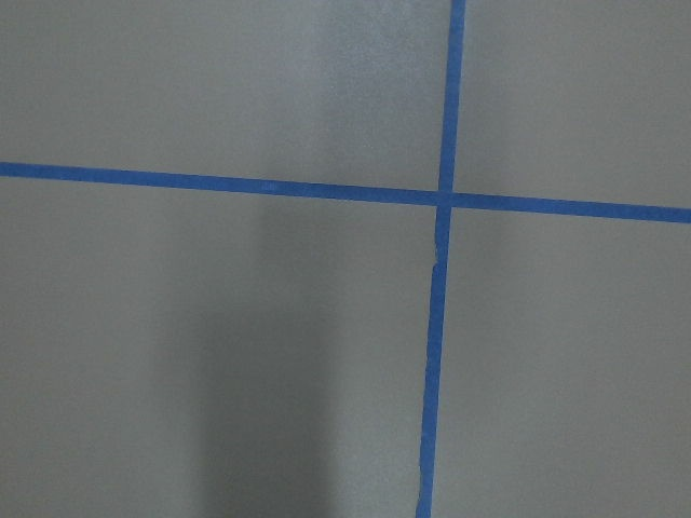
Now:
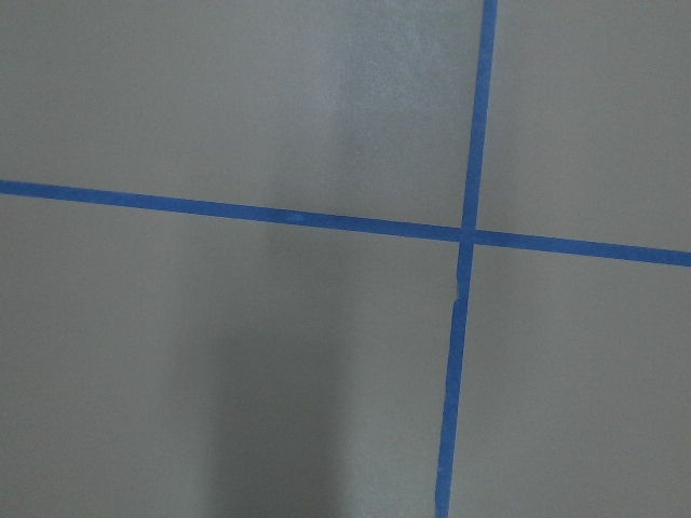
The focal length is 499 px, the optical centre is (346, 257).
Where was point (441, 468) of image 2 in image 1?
[424, 433]
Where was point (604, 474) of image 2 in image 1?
[588, 433]
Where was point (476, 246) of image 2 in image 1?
[454, 209]
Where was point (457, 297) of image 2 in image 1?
[436, 261]
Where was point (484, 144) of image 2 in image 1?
[459, 104]
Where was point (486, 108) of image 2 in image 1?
[460, 68]
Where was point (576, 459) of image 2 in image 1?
[559, 419]
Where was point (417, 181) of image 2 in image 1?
[392, 146]
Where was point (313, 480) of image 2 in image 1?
[297, 450]
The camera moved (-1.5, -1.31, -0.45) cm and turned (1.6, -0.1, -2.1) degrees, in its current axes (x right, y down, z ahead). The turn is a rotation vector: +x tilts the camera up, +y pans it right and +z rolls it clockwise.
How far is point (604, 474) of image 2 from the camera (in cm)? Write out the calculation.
Same point in image 1: (588, 433)
Lens distortion: small
With the camera's turn undone = (588, 433) rotated by (-1.6, 0.1, 2.1) degrees = (585, 458)
Shift in x = 585 - 604 = -19 px
Pixels from centre = 585 - 346 = 239 px
Depth = (focal length * move right - pixels from centre * move ahead) / shift = (499 * (-1.5) - 239 * (-0.45)) / (-19) = (-748.5 - (-107.55)) / (-19) = -640.95 / (-19) = 33.7 cm
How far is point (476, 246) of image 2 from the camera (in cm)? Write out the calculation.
Same point in image 1: (454, 209)
Lens distortion: small
With the camera's turn undone = (454, 209) rotated by (-1.6, 0.1, 2.1) degrees = (456, 227)
Shift in x = 456 - 476 = -20 px
Pixels from centre = 456 - 346 = 110 px
Depth = (focal length * move right - pixels from centre * move ahead) / shift = (499 * (-1.5) - 110 * (-0.45)) / (-20) = (-748.5 - (-49.5)) / (-20) = -699 / (-20) = 35.0 cm
